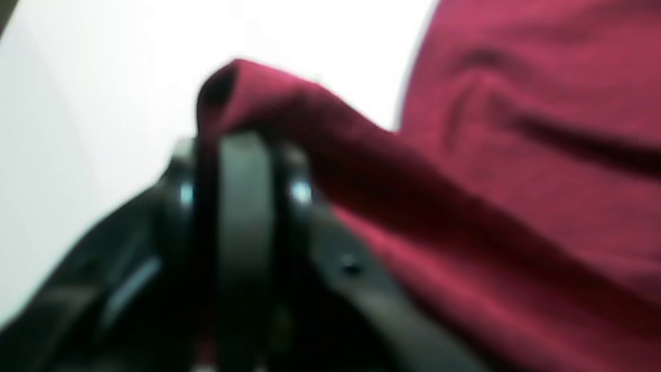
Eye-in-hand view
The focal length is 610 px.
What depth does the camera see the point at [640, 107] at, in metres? 0.286 metres.
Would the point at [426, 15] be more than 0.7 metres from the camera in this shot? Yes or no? No.
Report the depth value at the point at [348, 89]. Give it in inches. 11.5 inches.
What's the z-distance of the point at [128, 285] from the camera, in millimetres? 81 millimetres.
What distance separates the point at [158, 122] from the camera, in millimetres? 289 millimetres.
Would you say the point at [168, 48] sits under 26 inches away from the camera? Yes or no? Yes.
